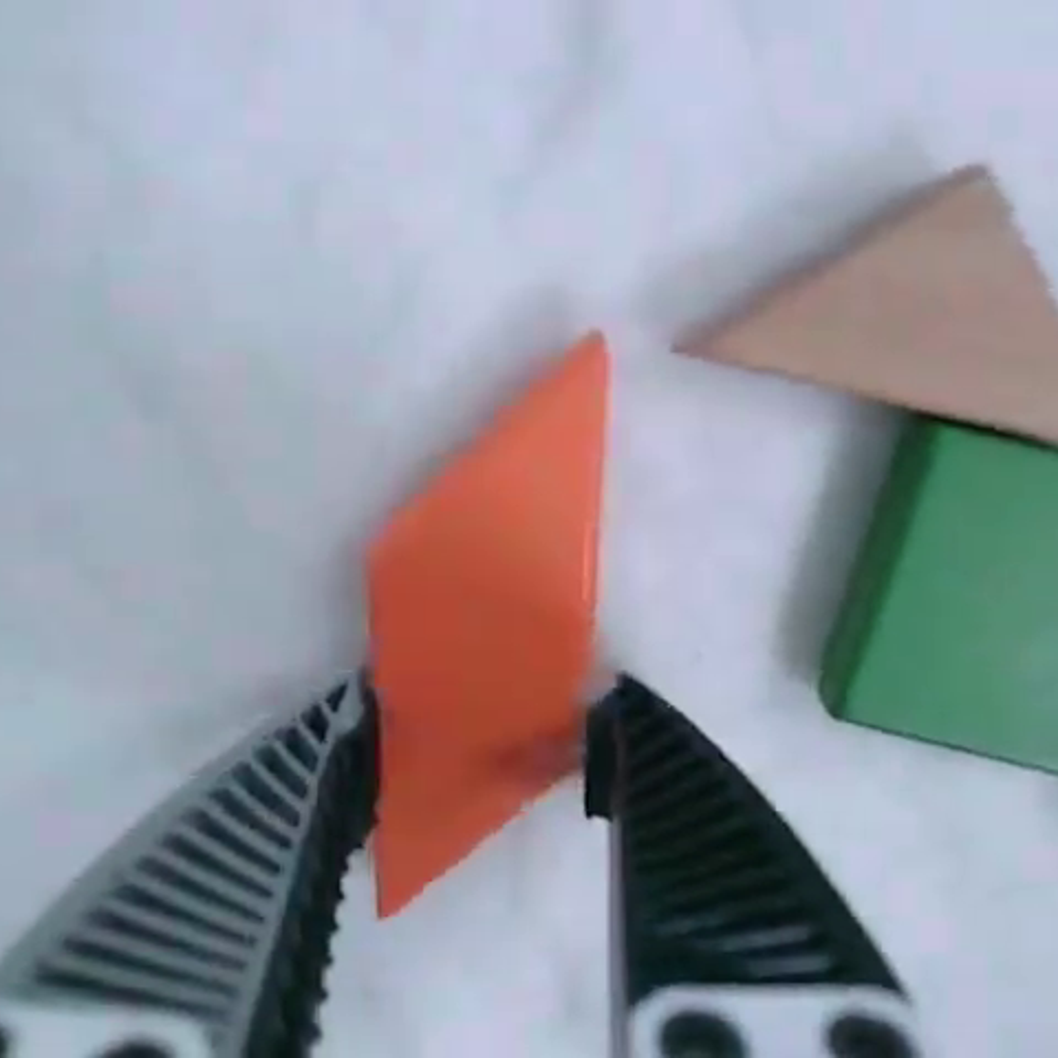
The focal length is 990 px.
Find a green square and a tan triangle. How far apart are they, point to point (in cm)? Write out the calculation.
Green square: pixel (1012, 605), depth: about 10.4 cm
Tan triangle: pixel (922, 307), depth: about 9.7 cm
Gap in the image plane: about 3.2 cm
Depth gap = 10.4 - 9.7 = 0.7 cm
Straight-line distance = sqrt(gap in the image plane^2 + depth gap^2) = sqrt(3.2^2 + 0.7^2) = 3.3 cm
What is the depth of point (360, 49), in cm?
10.0
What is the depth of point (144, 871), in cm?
9.0
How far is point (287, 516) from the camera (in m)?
0.113
